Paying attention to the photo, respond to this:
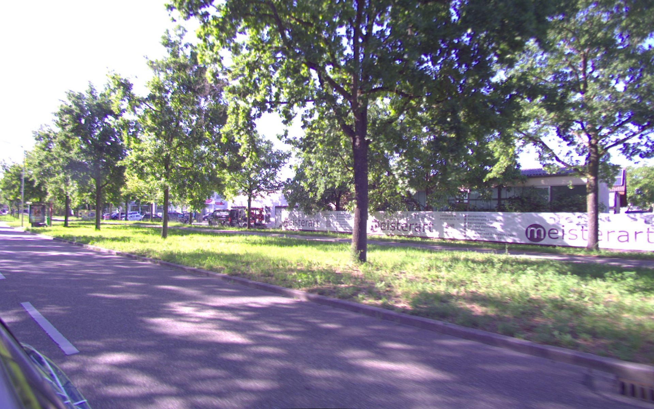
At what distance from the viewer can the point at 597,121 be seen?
11.1 meters

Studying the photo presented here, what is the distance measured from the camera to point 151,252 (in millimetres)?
12038

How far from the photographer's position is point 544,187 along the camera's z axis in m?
21.5

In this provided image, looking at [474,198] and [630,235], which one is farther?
[474,198]

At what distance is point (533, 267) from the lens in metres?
8.96

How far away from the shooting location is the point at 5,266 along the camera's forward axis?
31.3 feet

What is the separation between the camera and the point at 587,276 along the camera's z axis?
298 inches

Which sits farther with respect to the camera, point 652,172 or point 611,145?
point 652,172

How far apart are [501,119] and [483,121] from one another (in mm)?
460

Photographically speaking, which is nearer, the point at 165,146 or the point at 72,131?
the point at 165,146

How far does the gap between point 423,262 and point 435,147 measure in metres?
3.33

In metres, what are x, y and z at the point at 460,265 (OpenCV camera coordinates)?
(3.68, 1.60, 9.02)

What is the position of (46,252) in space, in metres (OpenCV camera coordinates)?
(-10.80, 1.88, 13.34)

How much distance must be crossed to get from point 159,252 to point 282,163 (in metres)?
19.0

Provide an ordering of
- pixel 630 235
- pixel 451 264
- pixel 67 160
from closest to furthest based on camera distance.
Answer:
pixel 451 264 < pixel 630 235 < pixel 67 160

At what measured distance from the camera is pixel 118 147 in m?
23.5

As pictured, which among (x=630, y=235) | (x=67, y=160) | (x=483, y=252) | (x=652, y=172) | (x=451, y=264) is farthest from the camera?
(x=652, y=172)

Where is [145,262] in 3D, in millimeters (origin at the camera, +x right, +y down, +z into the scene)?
(-5617, 1841, 10854)

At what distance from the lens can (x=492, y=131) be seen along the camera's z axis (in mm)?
7991

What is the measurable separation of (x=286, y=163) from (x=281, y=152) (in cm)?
221

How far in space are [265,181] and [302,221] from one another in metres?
6.47

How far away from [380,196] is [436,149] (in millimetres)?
15858

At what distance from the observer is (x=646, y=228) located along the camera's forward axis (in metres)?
14.5
